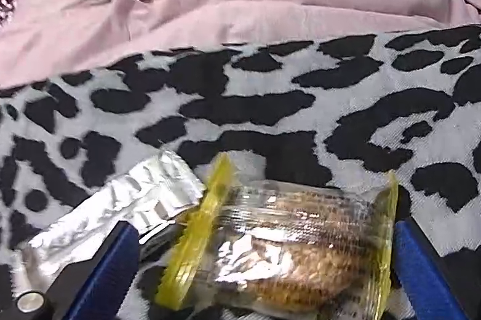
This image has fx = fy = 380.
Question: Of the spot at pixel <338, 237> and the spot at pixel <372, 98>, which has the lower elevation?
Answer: spot at pixel <372, 98>

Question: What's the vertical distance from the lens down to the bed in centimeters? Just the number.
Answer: 12.7

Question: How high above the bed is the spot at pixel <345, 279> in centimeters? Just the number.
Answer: 1.9

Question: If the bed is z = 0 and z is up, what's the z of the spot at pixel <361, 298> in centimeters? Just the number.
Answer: 1.6

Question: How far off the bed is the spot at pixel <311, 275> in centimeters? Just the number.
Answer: 2.2

